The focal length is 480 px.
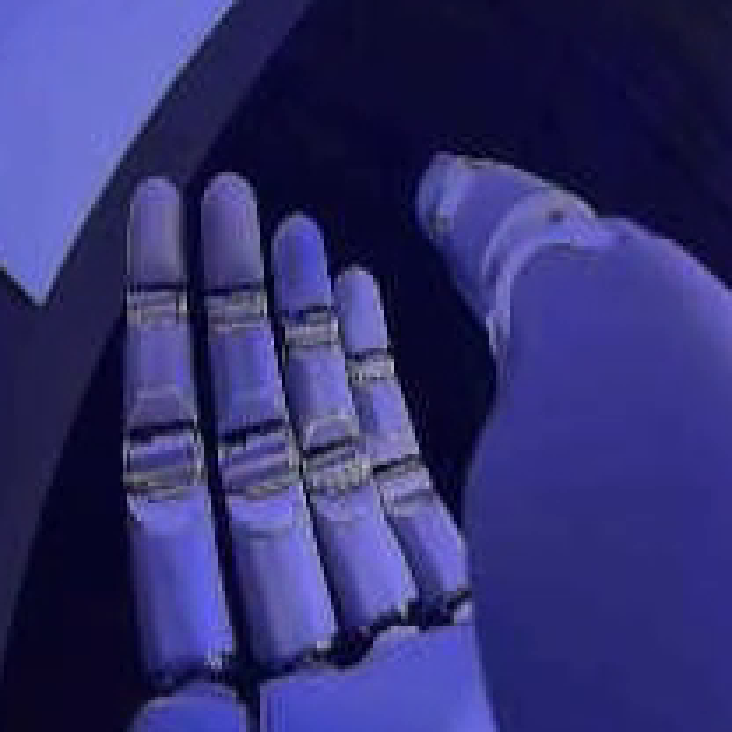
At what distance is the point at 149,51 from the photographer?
7.75 inches

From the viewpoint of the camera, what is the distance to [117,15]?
6.33 inches

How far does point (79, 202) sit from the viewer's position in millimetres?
205

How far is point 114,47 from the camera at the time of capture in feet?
0.557

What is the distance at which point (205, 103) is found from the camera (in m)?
0.300

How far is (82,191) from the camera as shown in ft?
0.666

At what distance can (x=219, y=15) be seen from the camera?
0.241 metres

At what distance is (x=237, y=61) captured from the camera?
1.036 ft

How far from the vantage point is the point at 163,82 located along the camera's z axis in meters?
0.225
